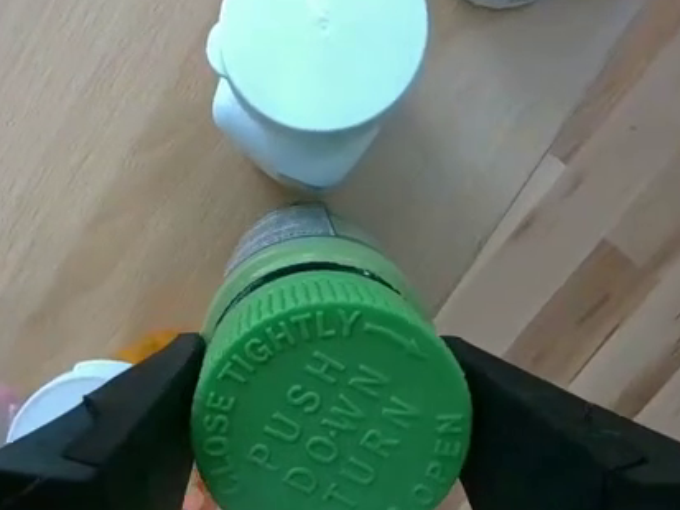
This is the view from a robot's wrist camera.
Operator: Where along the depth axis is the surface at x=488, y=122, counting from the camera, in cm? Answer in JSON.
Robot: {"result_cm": 18.1}
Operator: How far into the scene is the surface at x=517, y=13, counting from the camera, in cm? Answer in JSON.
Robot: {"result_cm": 17.9}
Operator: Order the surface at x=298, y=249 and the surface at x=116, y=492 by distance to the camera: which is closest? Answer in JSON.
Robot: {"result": "surface at x=116, y=492"}
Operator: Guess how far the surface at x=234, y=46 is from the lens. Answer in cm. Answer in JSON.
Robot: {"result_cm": 9.6}
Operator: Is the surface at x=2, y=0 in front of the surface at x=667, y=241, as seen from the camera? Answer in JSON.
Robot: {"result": true}
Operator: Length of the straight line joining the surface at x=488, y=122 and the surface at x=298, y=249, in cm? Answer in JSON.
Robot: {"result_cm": 10.2}
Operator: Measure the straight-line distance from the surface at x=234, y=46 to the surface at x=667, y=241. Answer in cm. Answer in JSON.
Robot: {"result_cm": 32.3}
